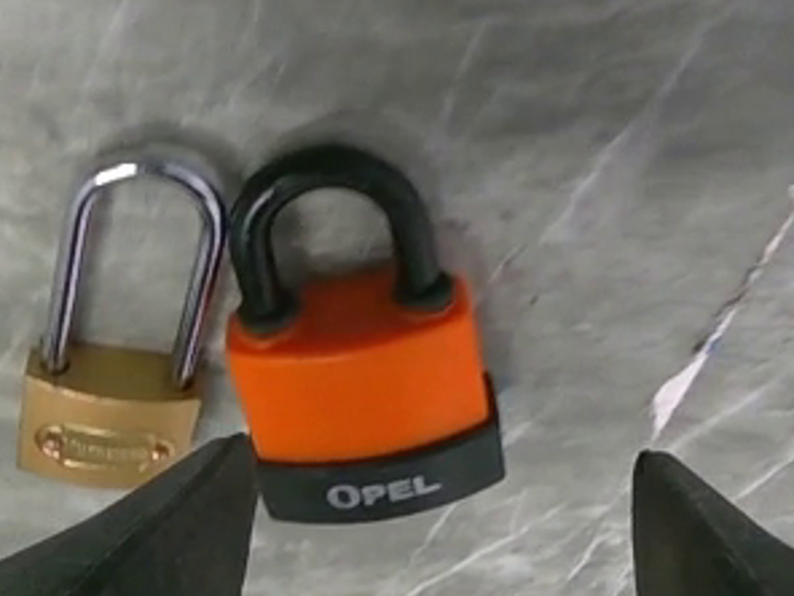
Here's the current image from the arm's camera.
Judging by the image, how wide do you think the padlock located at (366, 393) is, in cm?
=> 4.1
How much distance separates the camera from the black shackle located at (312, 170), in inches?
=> 6.3
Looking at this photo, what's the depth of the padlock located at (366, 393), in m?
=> 0.178
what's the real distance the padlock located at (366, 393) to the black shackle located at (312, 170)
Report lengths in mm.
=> 39
